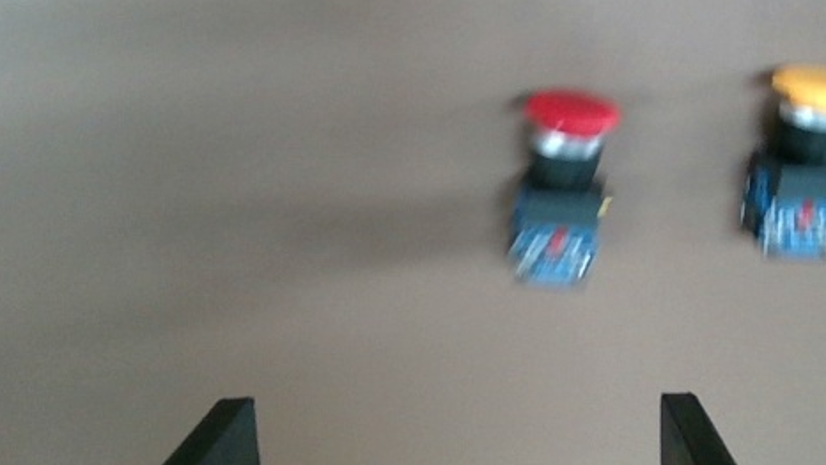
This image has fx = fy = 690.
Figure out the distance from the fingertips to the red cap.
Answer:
about 143 millimetres
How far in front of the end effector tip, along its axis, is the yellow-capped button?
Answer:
about 120 millimetres
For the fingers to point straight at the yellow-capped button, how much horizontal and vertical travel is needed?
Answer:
right by 138 millimetres, up by 74 millimetres
